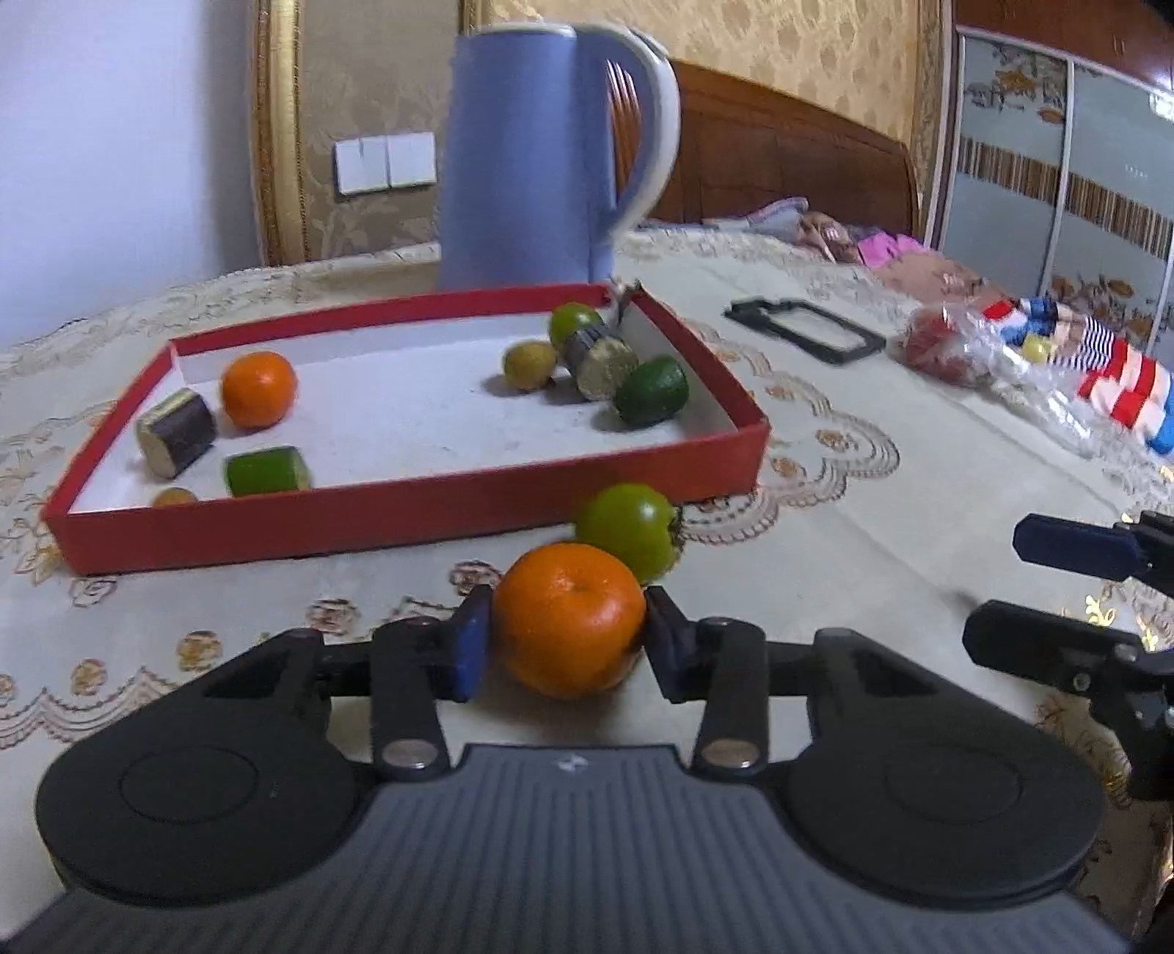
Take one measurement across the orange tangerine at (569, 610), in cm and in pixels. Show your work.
Physical size ≈ 4.1 cm
Edge pixels: (569, 541), (569, 699)
Apparent size = 699 - 541 = 158 px
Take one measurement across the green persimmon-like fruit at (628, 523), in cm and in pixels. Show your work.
Physical size ≈ 3.6 cm
Edge pixels: (591, 498), (678, 557)
Apparent size = √((678 - 591)² + (557 - 498)²) = 105 px
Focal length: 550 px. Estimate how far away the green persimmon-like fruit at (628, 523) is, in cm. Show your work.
Distance from the camera = focal length · physical size / apparent size = 550 · 3.6 / 105 = 18.9 cm
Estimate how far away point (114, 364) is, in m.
0.34
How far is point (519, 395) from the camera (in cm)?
29.6
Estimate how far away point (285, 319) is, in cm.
31.0
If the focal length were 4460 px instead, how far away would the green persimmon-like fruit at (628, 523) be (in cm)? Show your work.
Distance from the camera = focal length · physical size / apparent size = 4460 · 3.6 / 105 = 152.9 cm
